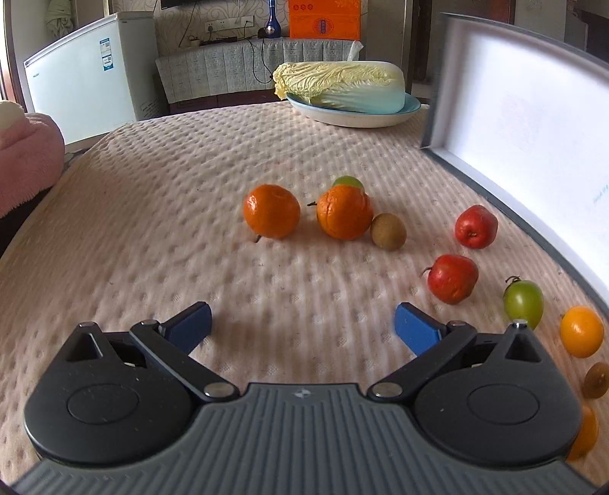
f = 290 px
Q1. How far is the green tomato from me, looking through this camera? Measure in inches.
A1. 5 in

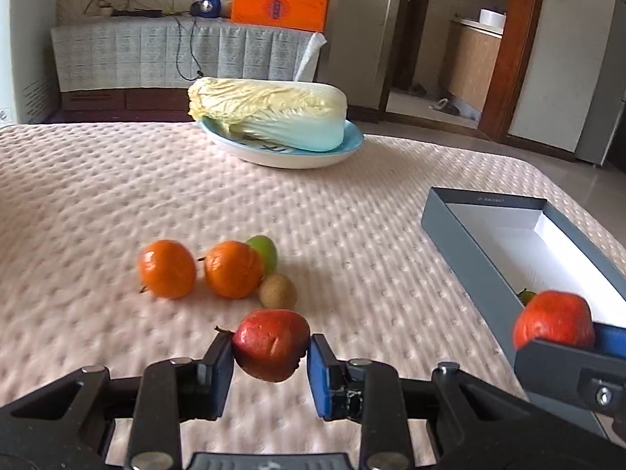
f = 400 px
Q2. How far is the napa cabbage from me, looking through this camera? Measure in inches.
A2. 17 in

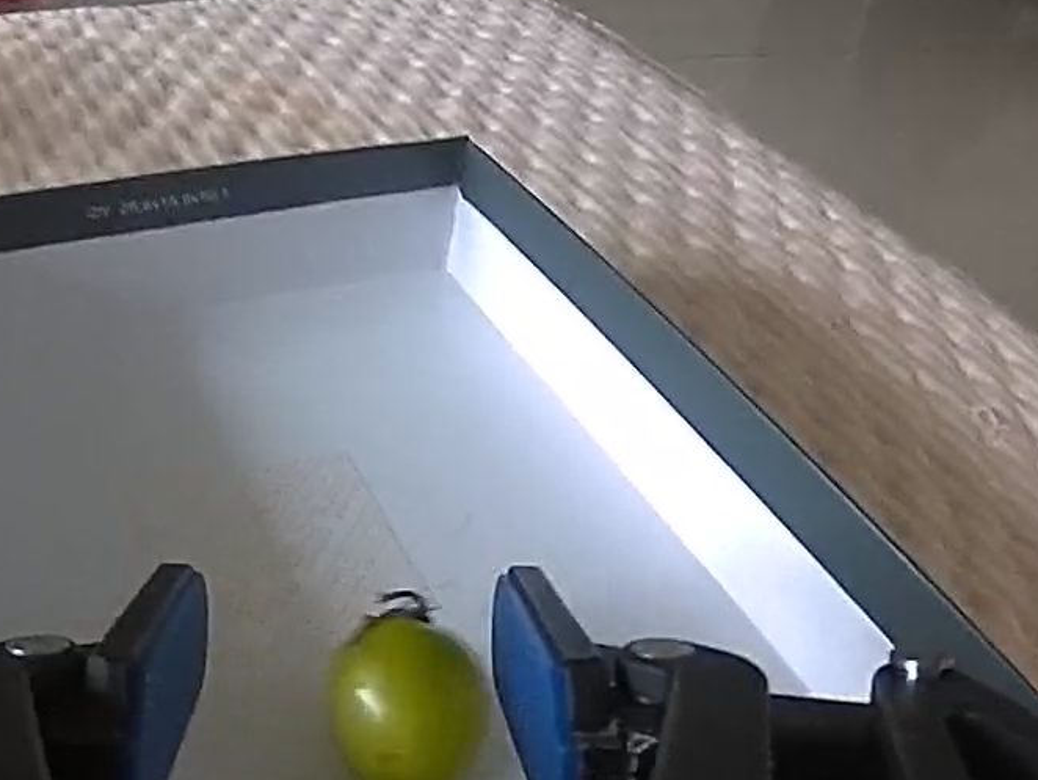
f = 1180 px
Q3. How far is the green tomato from me, looking through this camera? Measure in inches.
A3. 7 in

